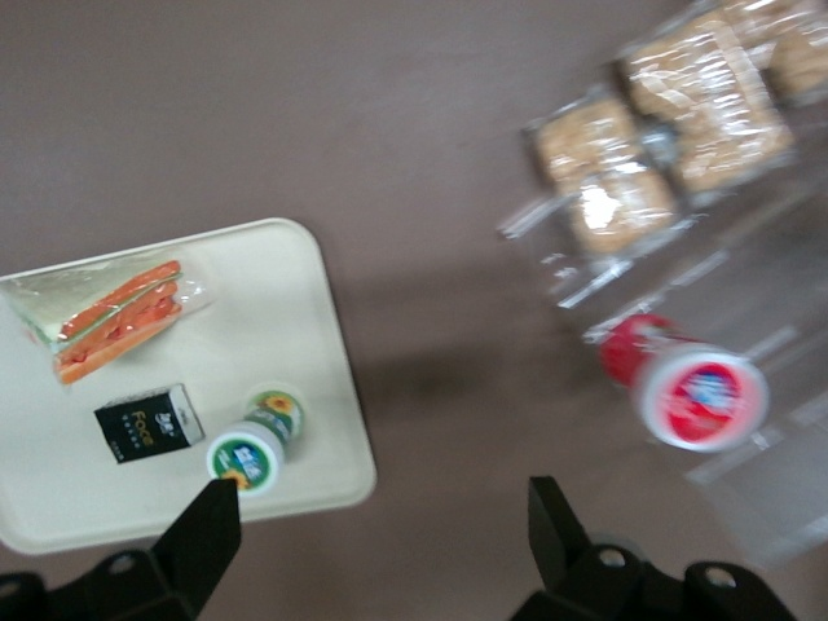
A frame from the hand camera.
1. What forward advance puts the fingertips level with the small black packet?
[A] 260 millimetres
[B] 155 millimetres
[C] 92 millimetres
[A]
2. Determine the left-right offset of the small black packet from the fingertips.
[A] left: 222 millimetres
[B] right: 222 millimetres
[A]
